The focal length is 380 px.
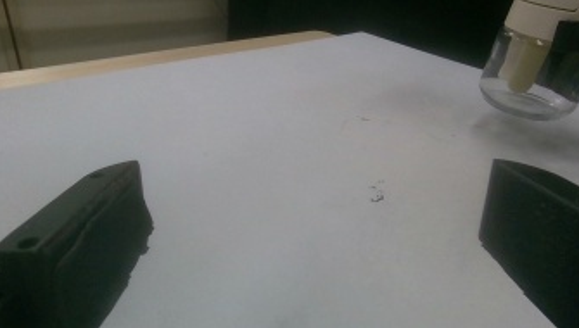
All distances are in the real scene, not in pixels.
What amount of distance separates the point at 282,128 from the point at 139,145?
124mm

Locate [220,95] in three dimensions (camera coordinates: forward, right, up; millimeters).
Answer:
(380, -71, 70)

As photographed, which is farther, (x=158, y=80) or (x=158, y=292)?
(x=158, y=80)

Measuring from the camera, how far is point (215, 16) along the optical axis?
1.76m

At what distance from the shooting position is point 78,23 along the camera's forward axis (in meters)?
1.34

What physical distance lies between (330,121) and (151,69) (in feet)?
0.68

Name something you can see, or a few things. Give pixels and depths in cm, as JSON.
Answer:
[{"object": "jar", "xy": [540, 16], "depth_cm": 31.4}]

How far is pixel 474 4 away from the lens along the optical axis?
2.496 ft

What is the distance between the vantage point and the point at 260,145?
309 mm

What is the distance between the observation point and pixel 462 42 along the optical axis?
2.637 ft

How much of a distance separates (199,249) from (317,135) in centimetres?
16.5

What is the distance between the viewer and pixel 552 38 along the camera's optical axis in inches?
12.23

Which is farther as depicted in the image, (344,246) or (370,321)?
(344,246)

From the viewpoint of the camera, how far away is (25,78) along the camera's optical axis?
1.320 feet

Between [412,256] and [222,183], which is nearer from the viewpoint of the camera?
[412,256]

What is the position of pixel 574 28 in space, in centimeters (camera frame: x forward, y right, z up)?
(29.4, 22.2, 10.6)

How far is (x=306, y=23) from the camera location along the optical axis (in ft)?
3.93

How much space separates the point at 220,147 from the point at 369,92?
0.22m
